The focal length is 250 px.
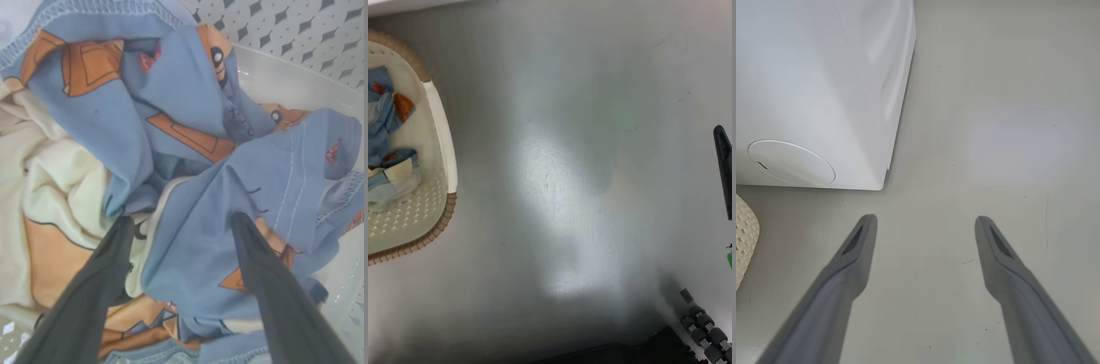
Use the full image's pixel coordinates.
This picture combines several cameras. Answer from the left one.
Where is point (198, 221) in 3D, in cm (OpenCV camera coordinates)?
(0.6, 1.5, 9.6)

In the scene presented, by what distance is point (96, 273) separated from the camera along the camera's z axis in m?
0.07

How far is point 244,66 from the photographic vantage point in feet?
0.42

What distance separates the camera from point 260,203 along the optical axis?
3.84 inches

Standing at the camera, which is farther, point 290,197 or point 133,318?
point 133,318

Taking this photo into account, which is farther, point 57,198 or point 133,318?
point 133,318

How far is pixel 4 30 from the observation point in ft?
0.31

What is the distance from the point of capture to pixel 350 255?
6.20 inches

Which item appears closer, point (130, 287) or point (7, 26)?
point (7, 26)

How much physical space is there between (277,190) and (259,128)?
4.1 centimetres

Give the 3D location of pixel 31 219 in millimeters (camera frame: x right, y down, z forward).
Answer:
(-63, 16, 106)

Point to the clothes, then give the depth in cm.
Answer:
(190, 131), 10.1 cm

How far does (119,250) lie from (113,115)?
1.88 inches

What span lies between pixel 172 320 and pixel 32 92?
0.404 feet

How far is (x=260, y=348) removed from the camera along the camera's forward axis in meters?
0.12

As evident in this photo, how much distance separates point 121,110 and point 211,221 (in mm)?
54

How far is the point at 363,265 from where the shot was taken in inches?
6.25

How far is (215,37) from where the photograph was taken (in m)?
0.10
